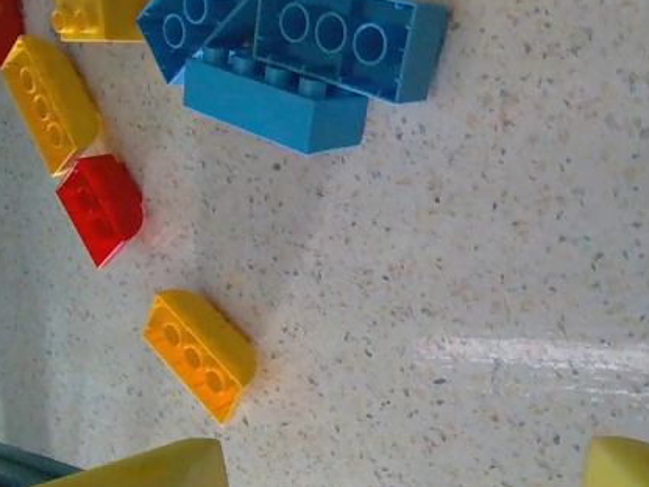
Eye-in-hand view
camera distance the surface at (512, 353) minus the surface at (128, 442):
-7.4 inches
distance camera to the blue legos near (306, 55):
8.3 inches
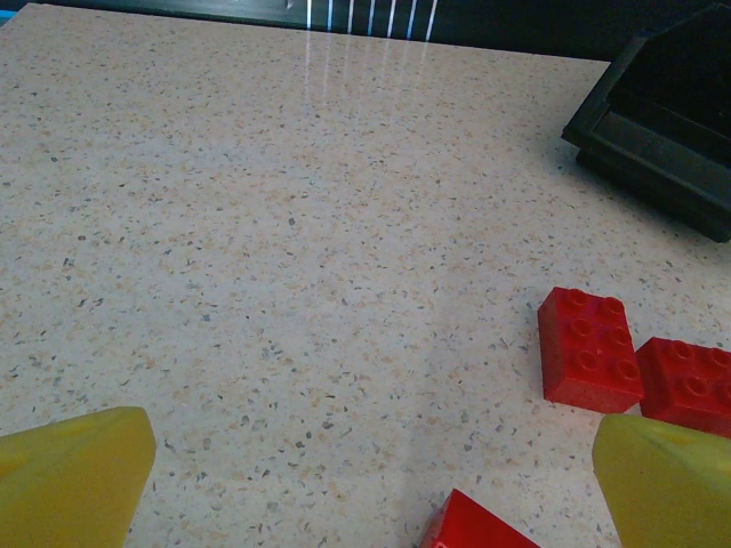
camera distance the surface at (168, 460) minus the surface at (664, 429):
2.7 inches
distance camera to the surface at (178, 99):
11.6 inches
